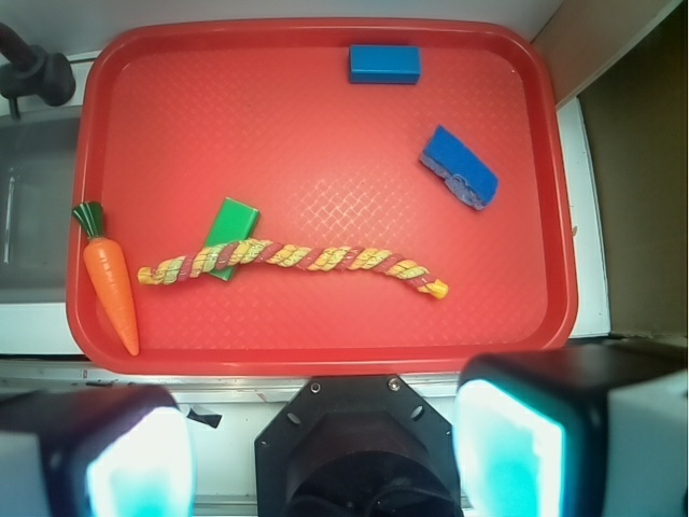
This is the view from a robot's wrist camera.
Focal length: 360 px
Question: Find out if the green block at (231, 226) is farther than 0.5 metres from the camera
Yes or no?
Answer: No

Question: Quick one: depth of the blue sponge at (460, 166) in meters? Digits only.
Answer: 0.281

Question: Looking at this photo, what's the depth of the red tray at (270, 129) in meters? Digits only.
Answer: 0.297

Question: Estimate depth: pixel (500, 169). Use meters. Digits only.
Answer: 0.301

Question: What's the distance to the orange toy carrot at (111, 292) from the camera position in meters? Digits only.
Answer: 0.263

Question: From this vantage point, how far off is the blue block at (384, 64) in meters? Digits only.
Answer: 0.294

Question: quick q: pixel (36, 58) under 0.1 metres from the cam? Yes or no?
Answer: No

